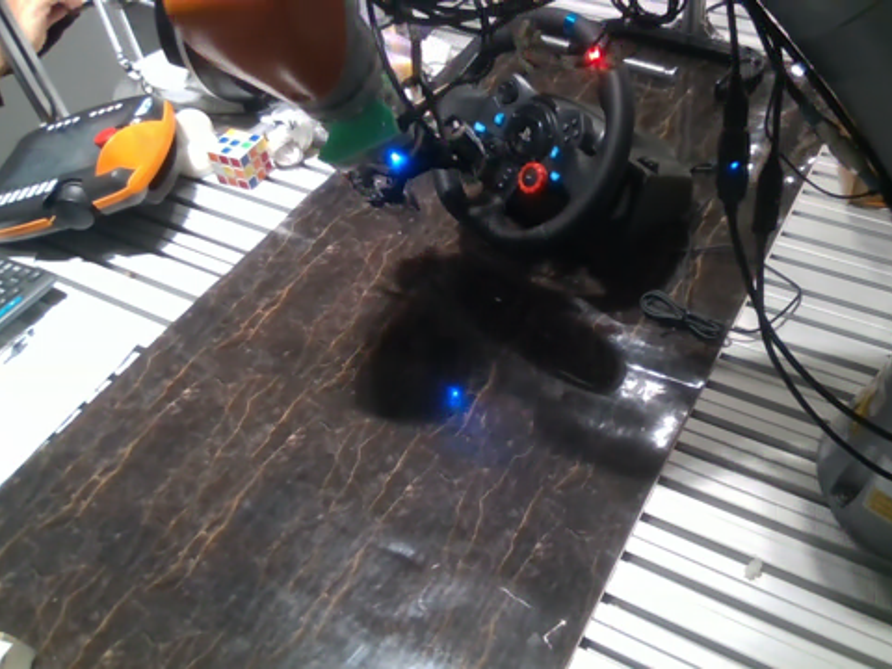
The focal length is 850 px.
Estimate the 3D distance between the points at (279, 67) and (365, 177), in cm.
26.4
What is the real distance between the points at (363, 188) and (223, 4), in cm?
33.5
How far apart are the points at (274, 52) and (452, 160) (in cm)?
30.9
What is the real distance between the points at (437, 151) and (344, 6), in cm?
24.7
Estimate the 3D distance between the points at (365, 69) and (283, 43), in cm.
10.5
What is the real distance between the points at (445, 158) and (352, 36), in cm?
25.2
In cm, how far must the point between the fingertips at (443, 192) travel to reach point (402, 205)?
5.4
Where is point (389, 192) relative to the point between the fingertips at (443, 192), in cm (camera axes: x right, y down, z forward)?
-5.6, 0.6, -3.9
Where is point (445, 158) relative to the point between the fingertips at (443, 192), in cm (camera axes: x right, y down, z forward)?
1.1, -2.7, -6.3
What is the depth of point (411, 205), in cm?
101.4
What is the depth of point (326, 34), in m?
0.680
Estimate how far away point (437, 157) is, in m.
0.935
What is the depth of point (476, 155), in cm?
95.1
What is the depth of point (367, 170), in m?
0.935
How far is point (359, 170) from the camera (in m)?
0.938
